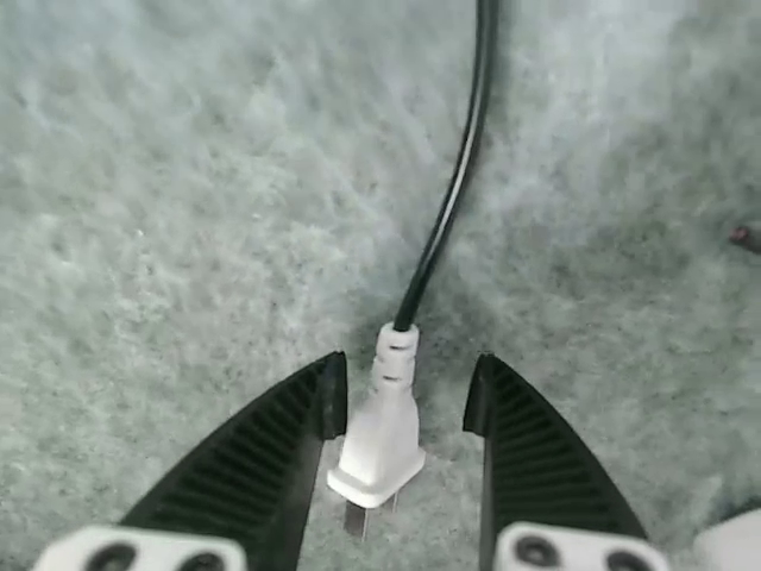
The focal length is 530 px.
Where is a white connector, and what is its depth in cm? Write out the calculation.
Location: (382, 455)
Edge pixels: (351, 417), (417, 441)
Size in the image = sqrt((417 - 351)**2 + (441 - 417)**2) = 70 px
Actual size ~ 1.7 cm
Depth = focal length * actual size / size in the image = 530 * 1.7 / 70 = 12.9 cm
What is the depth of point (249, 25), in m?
0.09
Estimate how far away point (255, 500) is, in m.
0.08
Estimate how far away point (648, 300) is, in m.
0.12
